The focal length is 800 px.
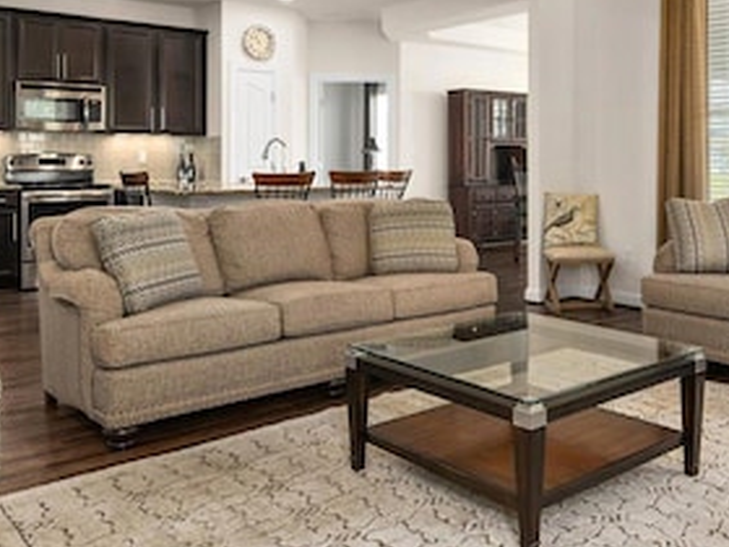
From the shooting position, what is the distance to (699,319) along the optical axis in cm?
413

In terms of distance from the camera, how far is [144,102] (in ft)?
26.1

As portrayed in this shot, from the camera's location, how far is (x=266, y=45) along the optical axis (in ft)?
27.4

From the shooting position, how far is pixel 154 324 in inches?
131

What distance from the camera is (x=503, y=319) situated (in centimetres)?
352

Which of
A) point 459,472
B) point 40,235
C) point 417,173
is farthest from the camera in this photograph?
point 417,173

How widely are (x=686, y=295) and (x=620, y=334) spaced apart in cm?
119

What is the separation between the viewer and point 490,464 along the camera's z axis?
101 inches

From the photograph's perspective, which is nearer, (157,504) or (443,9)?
(157,504)

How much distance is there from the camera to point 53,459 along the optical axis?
3.24m

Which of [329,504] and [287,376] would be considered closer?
[329,504]

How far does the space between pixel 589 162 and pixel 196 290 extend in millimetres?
3561

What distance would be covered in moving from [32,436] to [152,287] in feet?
2.37

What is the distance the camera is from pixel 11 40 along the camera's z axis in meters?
7.15

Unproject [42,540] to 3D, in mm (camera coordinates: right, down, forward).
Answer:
(-914, 752, 2584)

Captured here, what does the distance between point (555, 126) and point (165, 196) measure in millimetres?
3533

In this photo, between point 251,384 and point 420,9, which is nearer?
point 251,384

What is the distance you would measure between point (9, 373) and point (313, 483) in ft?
7.38

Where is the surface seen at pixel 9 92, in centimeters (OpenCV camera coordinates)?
(-304, -160, 718)

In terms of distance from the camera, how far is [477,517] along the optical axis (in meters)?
2.60

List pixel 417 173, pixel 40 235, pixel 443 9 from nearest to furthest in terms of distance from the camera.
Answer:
pixel 40 235, pixel 443 9, pixel 417 173

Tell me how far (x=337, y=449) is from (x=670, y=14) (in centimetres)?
388

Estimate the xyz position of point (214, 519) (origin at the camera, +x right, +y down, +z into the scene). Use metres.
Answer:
(-0.44, 0.74, 2.67)
